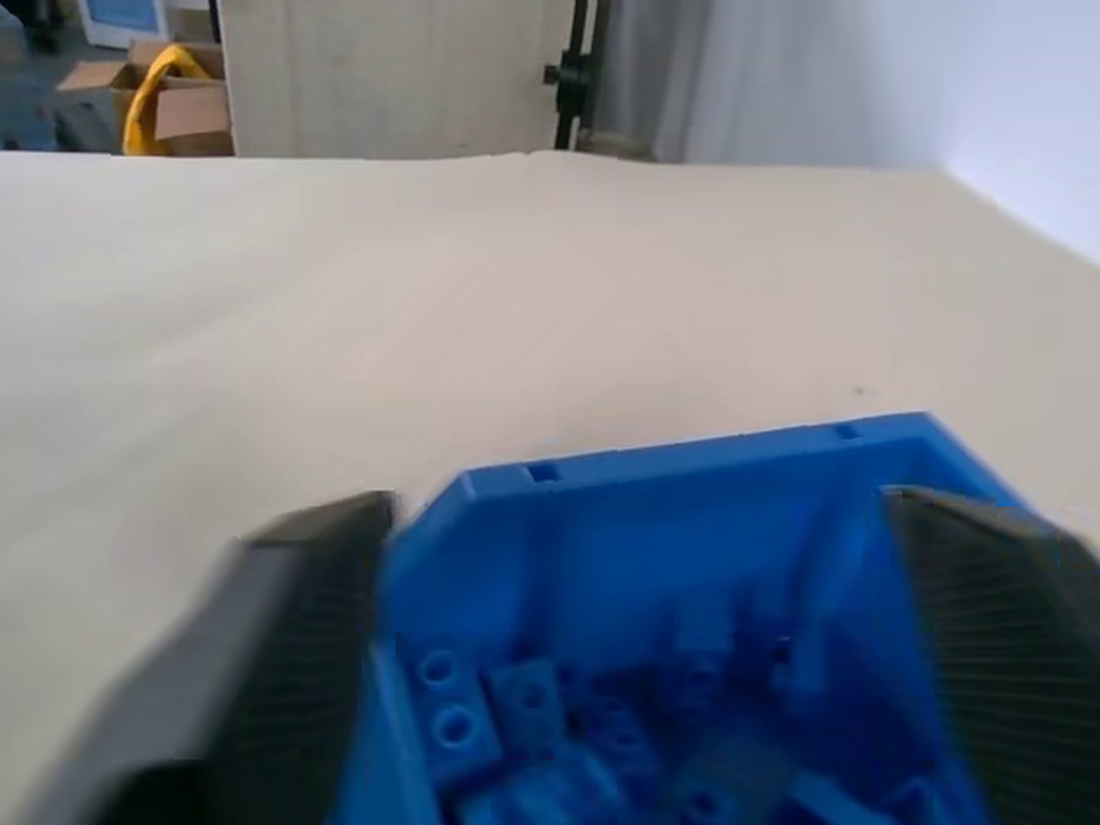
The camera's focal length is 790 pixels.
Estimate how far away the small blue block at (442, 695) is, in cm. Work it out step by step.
Real size ≈ 3.0 cm
Opposite edges: (428, 651), (469, 775)
Apparent size = √((469 − 428)² + (775 − 651)²) = 131 px
Depth = focal length × real size ÷ apparent size = 790 × 3.0 ÷ 131 = 18.1 cm
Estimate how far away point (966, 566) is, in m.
0.083
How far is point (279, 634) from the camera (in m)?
0.067
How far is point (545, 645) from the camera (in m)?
0.217
